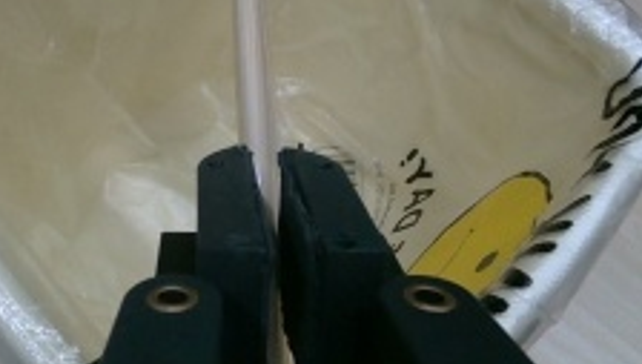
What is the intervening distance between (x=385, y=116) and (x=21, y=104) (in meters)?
0.140

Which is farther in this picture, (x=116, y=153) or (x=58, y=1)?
(x=116, y=153)

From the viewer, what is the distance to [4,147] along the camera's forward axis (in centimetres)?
19.8

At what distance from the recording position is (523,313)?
5.22 inches

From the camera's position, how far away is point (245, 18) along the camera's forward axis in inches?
4.68

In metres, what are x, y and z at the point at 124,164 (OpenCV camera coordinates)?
(-0.087, -0.007, 0.268)

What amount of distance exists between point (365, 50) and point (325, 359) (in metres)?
0.179

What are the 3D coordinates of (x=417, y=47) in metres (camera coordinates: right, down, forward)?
(0.032, -0.047, 0.223)

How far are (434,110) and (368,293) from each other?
16.4cm

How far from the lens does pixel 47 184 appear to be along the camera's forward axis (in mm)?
236

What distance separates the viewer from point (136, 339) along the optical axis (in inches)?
2.46

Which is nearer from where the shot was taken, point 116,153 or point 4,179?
point 4,179

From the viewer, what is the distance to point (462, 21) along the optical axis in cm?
20.0

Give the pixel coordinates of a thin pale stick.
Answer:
[253, 58]

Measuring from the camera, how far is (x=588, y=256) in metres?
0.143

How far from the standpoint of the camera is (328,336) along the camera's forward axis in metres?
0.079

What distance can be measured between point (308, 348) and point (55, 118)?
16.9 centimetres

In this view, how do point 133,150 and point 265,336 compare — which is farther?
point 133,150
